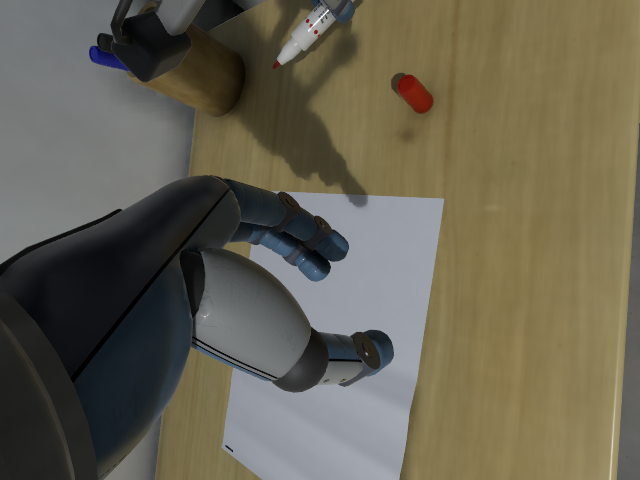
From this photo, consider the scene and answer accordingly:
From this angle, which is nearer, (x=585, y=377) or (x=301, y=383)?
(x=301, y=383)

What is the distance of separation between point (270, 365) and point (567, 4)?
0.291m

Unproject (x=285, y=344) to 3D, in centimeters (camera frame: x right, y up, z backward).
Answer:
(-0.9, -2.6, -8.6)

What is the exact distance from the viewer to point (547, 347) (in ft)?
0.704

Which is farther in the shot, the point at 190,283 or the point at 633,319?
the point at 633,319

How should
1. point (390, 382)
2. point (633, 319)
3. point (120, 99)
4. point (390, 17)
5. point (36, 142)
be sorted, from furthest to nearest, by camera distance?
1. point (633, 319)
2. point (120, 99)
3. point (36, 142)
4. point (390, 17)
5. point (390, 382)

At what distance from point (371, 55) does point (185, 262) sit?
0.303 meters

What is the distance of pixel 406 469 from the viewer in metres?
0.261

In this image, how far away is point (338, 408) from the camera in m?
0.298

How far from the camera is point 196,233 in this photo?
87mm

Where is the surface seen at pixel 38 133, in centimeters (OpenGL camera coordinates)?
(-29.5, 11.2, -35.7)

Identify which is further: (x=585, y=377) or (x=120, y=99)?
(x=120, y=99)

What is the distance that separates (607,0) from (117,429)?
1.044 ft

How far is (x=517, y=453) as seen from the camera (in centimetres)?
21.9

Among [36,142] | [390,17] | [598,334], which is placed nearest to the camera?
[598,334]

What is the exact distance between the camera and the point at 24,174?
35.0cm

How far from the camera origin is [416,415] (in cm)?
26.0

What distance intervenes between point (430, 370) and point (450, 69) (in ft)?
0.766

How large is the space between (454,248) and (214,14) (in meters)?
0.504

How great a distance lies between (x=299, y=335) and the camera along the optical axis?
0.089 meters

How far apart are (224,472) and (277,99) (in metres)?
0.425

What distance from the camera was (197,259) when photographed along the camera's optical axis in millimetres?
81

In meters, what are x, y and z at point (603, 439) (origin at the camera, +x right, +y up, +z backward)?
(0.162, -0.114, -0.195)
